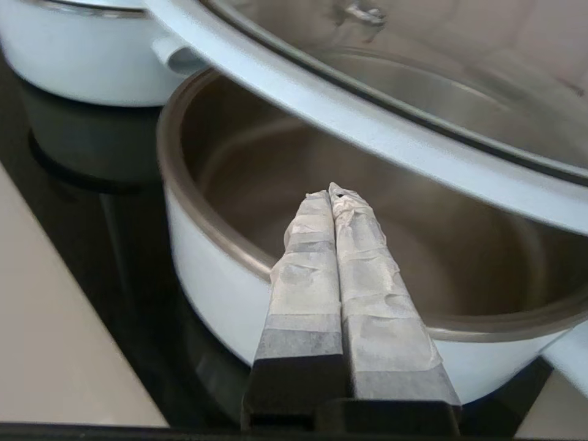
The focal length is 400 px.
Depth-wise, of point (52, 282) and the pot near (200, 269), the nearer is the pot near (200, 269).
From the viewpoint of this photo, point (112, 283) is 11.4 inches away.
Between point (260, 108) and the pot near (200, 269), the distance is 8.1 inches.
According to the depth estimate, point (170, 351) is 10.1 inches from the camera.
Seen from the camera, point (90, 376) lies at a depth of 9.4 inches.
